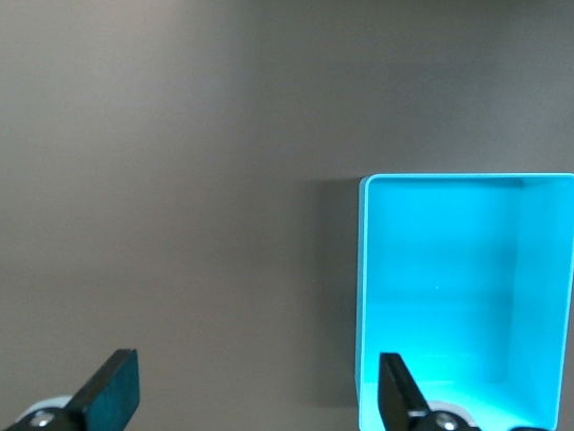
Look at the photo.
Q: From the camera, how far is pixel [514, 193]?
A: About 556 mm.
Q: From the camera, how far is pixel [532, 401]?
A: About 543 mm.
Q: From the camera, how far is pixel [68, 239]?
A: About 572 mm.
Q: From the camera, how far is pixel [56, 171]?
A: About 559 mm.
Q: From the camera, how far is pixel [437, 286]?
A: About 578 mm.
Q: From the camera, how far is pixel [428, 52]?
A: About 527 mm.
